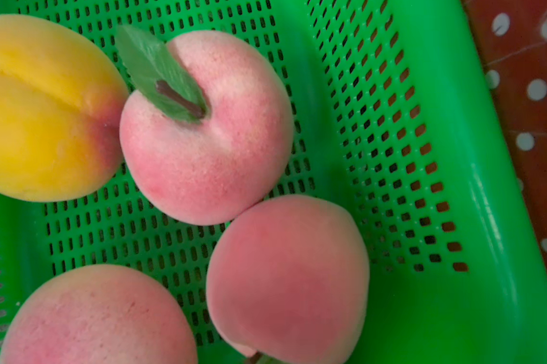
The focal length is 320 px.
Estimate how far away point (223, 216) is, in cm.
14.6
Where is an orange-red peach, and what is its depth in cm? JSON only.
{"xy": [100, 325], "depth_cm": 12.4}
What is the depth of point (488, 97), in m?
0.11
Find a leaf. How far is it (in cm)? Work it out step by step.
Location: (161, 78)
Edges: (118, 27), (196, 122)
Span in pixels = √((196 − 118)² + (122 − 27)²) = 123 px
Actual span ≈ 5.0 cm
Depth = focal length × actual span / span in pixels = 320 × 5.0 / 123 = 13.0 cm
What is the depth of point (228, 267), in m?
0.13
